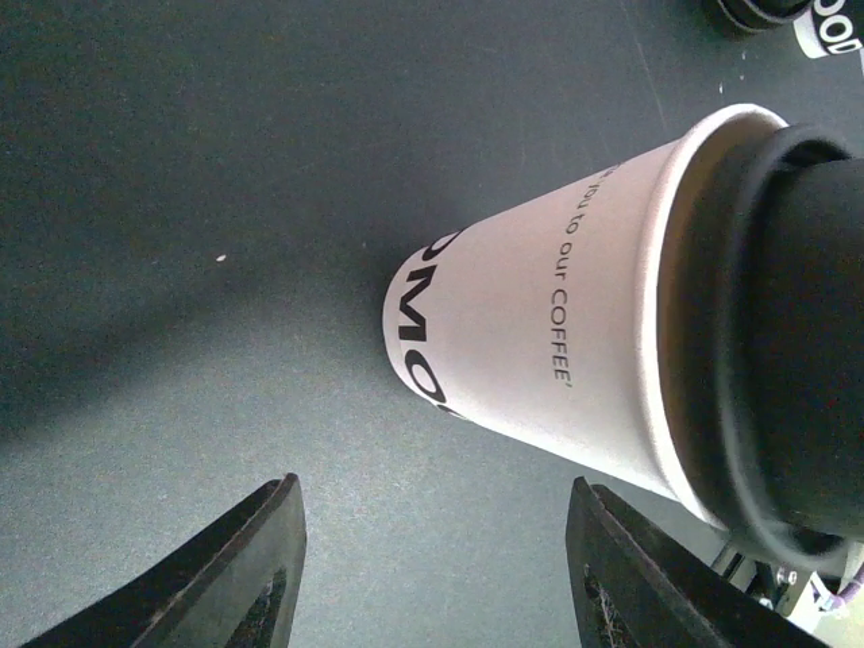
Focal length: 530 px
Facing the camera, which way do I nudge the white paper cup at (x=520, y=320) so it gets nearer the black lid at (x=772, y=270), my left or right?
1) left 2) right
1) left
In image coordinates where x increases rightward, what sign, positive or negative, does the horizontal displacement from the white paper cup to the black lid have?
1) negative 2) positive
2) positive
